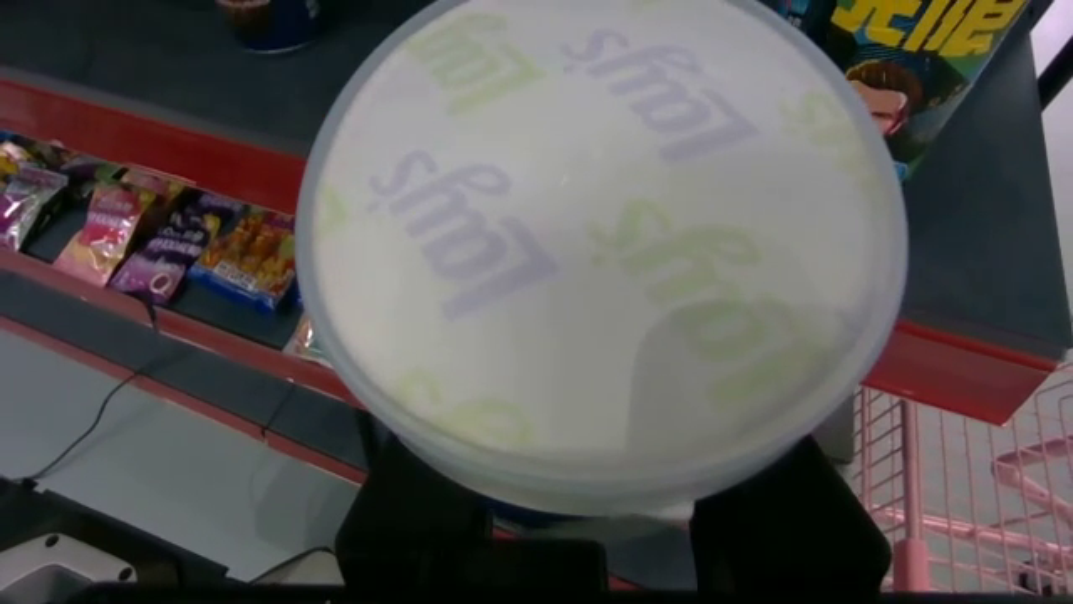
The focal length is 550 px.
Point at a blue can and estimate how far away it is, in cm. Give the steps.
Pixel: (274, 24)
Edges: (232, 26), (317, 26)
Size in pixels = 317 - 232 = 85 px
Actual size ≈ 5.7 cm
Depth = focal length * actual size / size in pixels = 550 * 5.7 / 85 = 36.9 cm
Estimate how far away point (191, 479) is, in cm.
114.7
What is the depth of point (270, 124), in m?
0.341
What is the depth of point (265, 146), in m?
0.331
